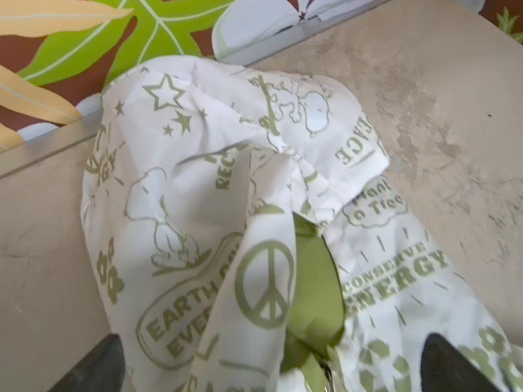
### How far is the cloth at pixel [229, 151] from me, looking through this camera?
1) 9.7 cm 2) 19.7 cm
2

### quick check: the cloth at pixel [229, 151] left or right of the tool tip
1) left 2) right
1

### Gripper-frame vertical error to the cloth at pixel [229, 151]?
0.4 cm up

